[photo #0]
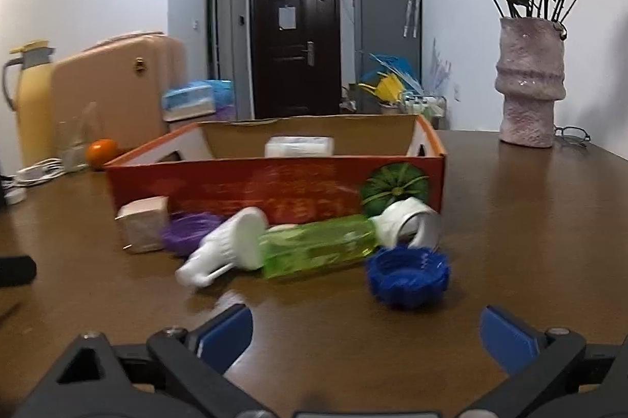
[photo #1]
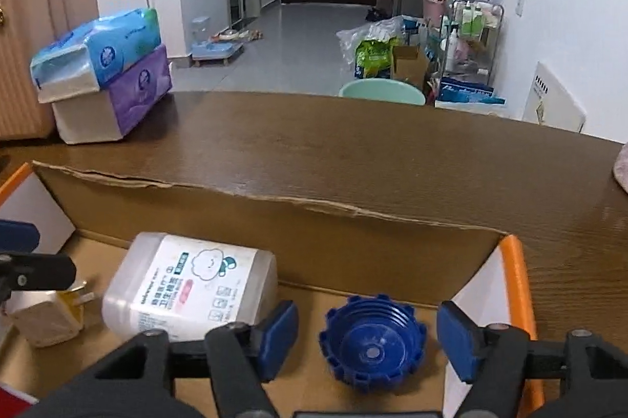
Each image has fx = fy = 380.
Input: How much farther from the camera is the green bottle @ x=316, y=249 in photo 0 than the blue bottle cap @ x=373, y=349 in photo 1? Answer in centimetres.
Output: 7.4 centimeters.
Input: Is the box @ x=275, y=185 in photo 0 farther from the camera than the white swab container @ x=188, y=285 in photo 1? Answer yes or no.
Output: Yes.
